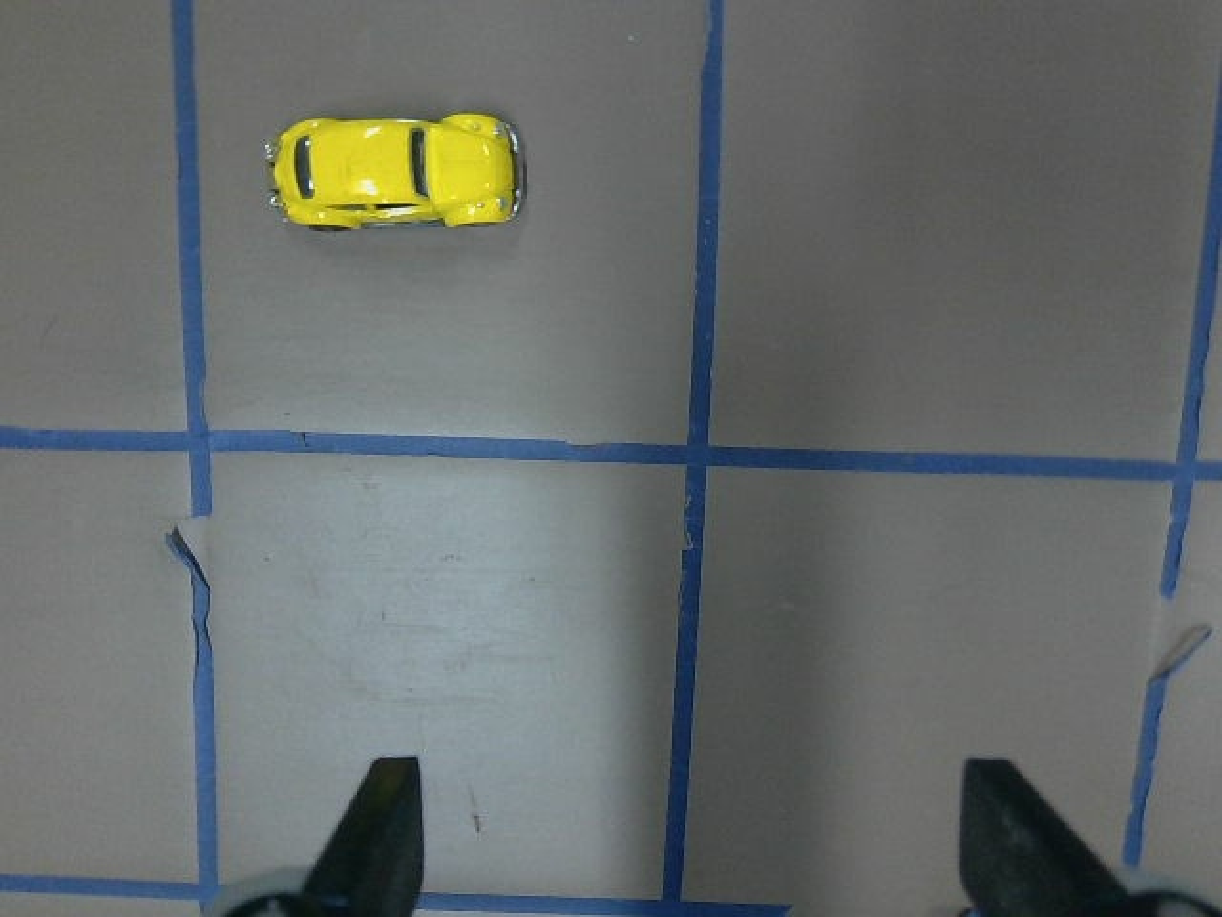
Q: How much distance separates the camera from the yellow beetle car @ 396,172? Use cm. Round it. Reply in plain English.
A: From the viewpoint of this photo, the yellow beetle car @ 396,172 is 38 centimetres away.
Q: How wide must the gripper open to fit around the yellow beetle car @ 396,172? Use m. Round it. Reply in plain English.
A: A gripper closing on the yellow beetle car @ 396,172 needs an opening of about 0.04 metres.
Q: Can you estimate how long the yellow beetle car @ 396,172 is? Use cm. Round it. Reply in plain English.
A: Physically, the yellow beetle car @ 396,172 is about 11 centimetres in length.
